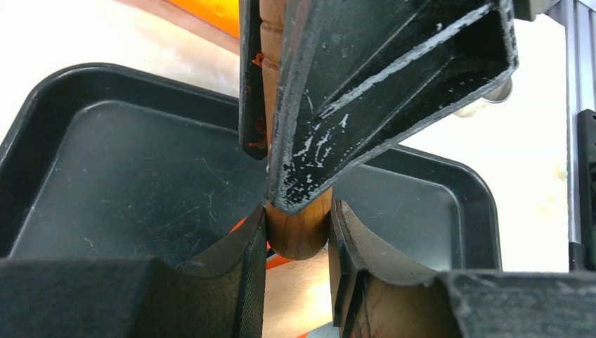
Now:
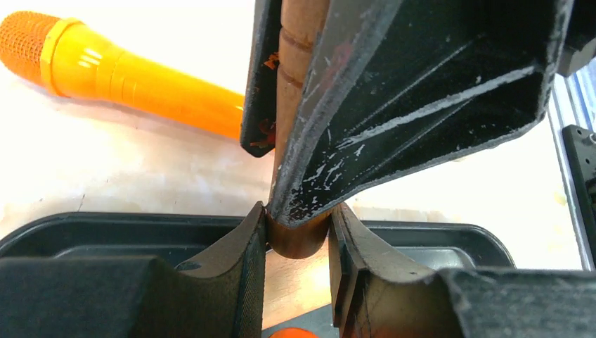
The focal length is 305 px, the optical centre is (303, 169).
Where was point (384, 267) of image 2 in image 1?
on the gripper
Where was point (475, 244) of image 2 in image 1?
[462, 188]
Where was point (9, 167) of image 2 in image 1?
[70, 32]
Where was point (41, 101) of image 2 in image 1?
out of view
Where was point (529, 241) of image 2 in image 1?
[519, 204]
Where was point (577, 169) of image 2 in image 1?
[584, 152]
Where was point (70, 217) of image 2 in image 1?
[112, 71]
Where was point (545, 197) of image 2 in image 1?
[545, 171]
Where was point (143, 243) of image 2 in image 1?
[165, 114]
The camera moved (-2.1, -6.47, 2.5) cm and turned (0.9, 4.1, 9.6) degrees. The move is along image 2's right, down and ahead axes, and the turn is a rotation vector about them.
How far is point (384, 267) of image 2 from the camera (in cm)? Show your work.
In image 1: it moves with the camera, so can't triangulate
Depth by eye ≈ 7.2 cm
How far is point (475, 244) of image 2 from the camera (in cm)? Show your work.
In image 1: (462, 188)
Lens distortion: small
Without the rotation = (462, 188) rotated by (-0.9, -4.1, -9.6) degrees = (437, 168)
Parallax in y = 168 - 244 = -76 px
Pixels from centre = 168 - 169 = -1 px
Depth = (focal length · move down - pixels from centre · move ahead) / parallax = (305 · (-6.47) - (-1) · 2.5) / (-76) = (-1973.35 - (-2.5)) / (-76) = -1970.85 / (-76) = 25.9 cm
